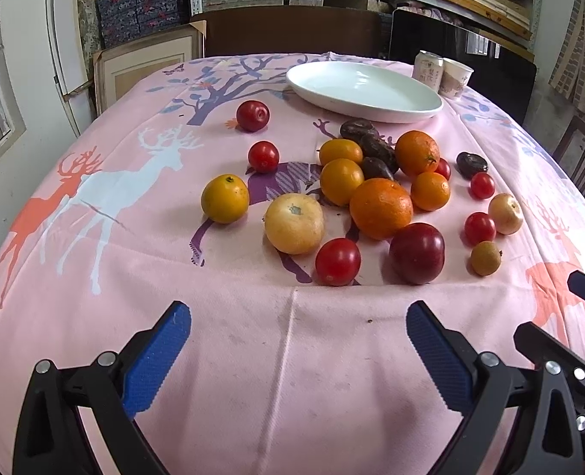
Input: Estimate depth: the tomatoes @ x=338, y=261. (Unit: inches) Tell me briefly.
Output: 6.1 inches or so.
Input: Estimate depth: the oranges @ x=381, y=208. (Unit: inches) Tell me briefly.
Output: 6.6 inches or so.
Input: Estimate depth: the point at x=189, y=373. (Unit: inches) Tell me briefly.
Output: 5.0 inches or so.
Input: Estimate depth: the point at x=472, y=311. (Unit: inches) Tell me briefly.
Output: 5.8 inches or so.
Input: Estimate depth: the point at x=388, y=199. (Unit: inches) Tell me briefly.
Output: 6.6 inches or so.
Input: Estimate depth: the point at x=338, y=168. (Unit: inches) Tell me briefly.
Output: 7.8 inches or so.
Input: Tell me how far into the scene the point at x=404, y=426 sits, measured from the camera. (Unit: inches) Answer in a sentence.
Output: The camera is 4.2 inches from the point at x=404, y=426.
